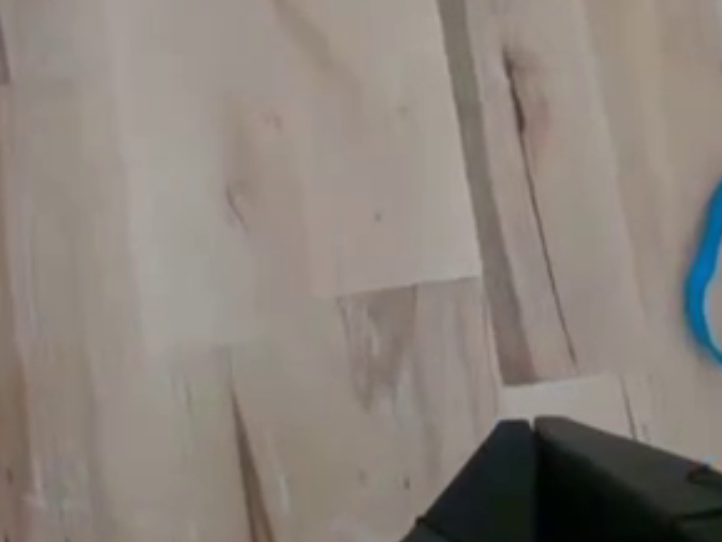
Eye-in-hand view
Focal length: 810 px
What's the camera's distance to the spot at pixel [533, 363]?
Options: 0.132 metres | 0.215 metres
-> 0.215 metres
In this picture, how far from the camera is the spot at pixel [425, 73]?
Options: 0.151 metres | 0.230 metres
-> 0.230 metres
How far from the camera would you say the spot at pixel [303, 388] is?
Options: 0.146 metres | 0.304 metres | 0.210 metres
-> 0.210 metres
Distance from the spot at pixel [13, 231] to the spot at pixel [303, 388]?
Options: 0.082 metres | 0.039 metres
-> 0.082 metres
In this picture, how far from the camera is the spot at pixel [133, 146]?
Options: 0.220 metres | 0.071 metres | 0.387 metres | 0.125 metres
-> 0.220 metres
